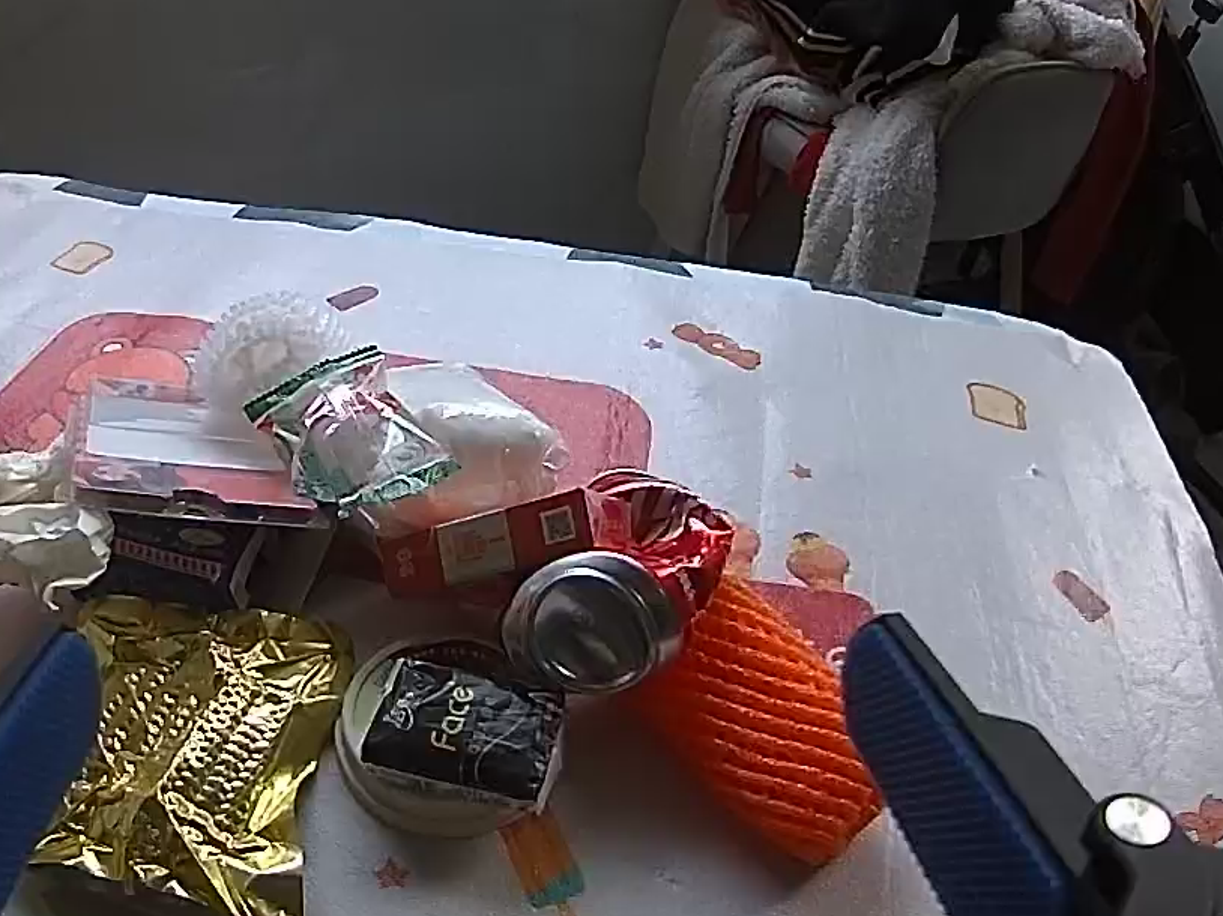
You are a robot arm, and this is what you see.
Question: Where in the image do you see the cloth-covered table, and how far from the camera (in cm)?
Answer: (924,464), 47.3 cm

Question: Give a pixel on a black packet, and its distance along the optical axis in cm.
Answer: (459,727), 30.0 cm

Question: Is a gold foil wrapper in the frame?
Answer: yes

